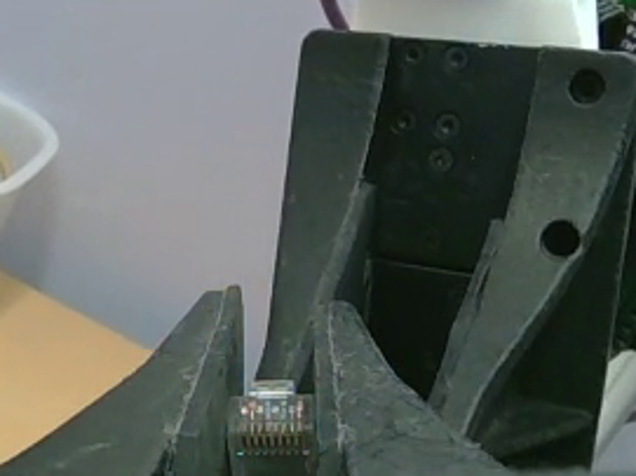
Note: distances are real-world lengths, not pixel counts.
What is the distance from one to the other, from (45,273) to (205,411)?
877mm

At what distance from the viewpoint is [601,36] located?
26.0 cm

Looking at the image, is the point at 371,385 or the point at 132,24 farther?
the point at 132,24

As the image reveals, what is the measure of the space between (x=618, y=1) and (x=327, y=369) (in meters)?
0.193

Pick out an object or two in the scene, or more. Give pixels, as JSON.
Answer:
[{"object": "clear network plug", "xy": [271, 458]}]

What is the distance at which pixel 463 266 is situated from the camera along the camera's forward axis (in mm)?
202

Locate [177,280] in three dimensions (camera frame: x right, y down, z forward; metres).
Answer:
(-0.140, 0.041, 0.914)

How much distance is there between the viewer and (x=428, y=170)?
203mm

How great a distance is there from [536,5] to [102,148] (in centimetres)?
72.5

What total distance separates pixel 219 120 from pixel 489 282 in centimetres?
70.9

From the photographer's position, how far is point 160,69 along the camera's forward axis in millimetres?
860

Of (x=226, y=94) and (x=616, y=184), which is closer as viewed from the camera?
(x=616, y=184)

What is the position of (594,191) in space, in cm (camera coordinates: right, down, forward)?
(5.5, -0.9, 18.1)

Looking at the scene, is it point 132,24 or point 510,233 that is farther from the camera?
point 132,24

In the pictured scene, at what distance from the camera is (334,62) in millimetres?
201

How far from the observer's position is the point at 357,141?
0.638ft

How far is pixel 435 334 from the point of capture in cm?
20.6

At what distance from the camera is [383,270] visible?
0.683ft
